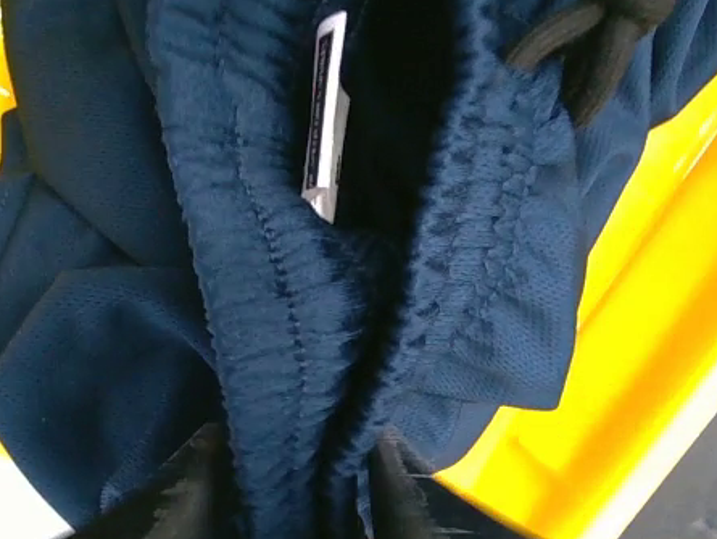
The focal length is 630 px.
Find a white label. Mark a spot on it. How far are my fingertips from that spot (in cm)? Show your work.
Where the fingertips would meet: pixel (297, 439), depth ≈ 14.9 cm
White label: pixel (329, 102), depth ≈ 11.6 cm
Forward = object depth - fingertip depth = 11.6 - 14.9 = -3.3 cm
Right of the fingertips ≈ 0.6 cm
Down from the fingertips ≈ -6.6 cm
Total distance = sqrt(forward^2 + right^2 + down^2) = sqrt((-3.3)^2 + 0.6^2 + (-6.6)^2) = 7.4 cm
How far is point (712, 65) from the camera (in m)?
0.19
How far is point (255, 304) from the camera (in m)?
0.12
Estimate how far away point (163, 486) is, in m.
0.10
